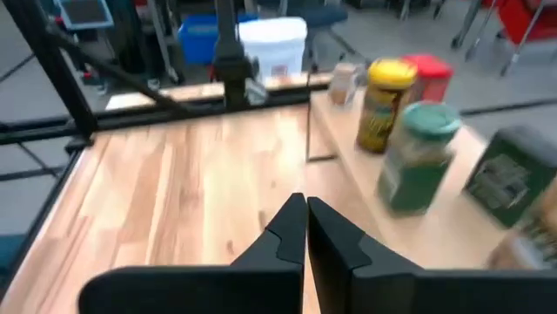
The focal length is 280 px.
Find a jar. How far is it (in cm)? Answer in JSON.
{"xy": [419, 156], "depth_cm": 23.3}
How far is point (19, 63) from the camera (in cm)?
306.9
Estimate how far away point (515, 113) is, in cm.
203.1
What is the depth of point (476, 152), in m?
0.359
